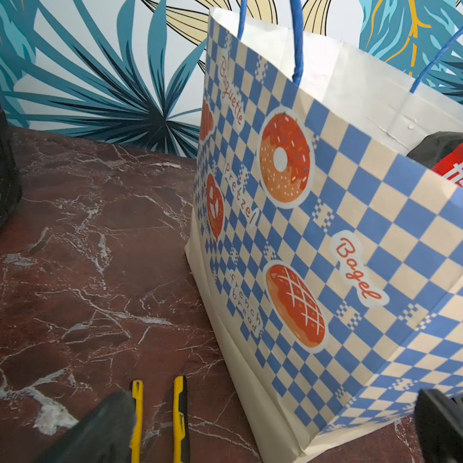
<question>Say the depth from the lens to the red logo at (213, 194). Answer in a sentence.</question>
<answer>The distance from the camera to the red logo at (213, 194) comes out to 250 mm.</answer>
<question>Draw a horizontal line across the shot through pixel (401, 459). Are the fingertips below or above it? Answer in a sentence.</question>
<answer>In the shot, the fingertips are above pixel (401, 459).</answer>
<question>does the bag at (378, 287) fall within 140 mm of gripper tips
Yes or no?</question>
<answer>yes</answer>
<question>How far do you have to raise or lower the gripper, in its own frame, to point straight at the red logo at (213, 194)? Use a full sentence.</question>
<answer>Aligning the fingers with the red logo at (213, 194), as seen in the wrist camera, takes a vertical move of 3 mm up.</answer>
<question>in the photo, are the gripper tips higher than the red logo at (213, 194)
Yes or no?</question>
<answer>No.</answer>
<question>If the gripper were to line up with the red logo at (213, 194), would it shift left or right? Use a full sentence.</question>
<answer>Aligning the TCP with the red logo at (213, 194) requires a shift to the left.</answer>
